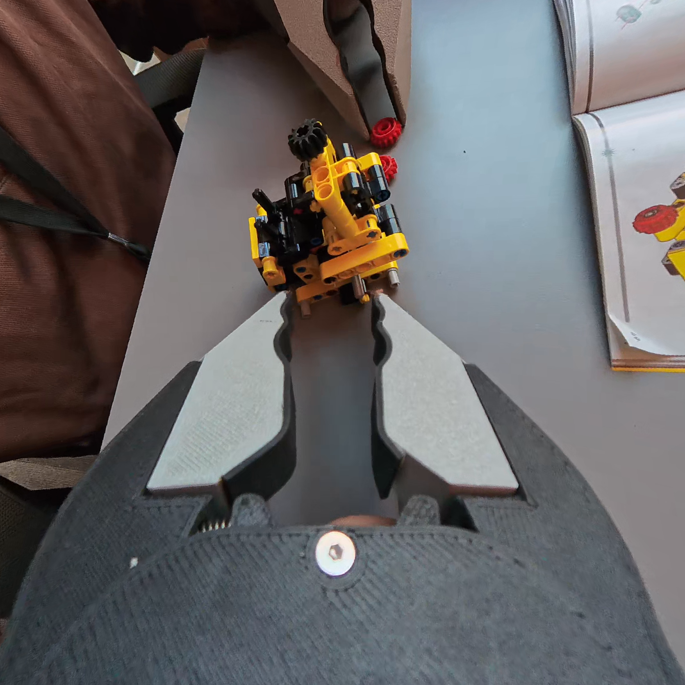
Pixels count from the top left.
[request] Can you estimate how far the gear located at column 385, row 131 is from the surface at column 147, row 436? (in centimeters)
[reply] 19.2 cm
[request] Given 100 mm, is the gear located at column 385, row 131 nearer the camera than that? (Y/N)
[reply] N
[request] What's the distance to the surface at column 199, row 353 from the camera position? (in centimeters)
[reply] 19.7 cm
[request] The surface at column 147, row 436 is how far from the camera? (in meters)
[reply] 0.072 m
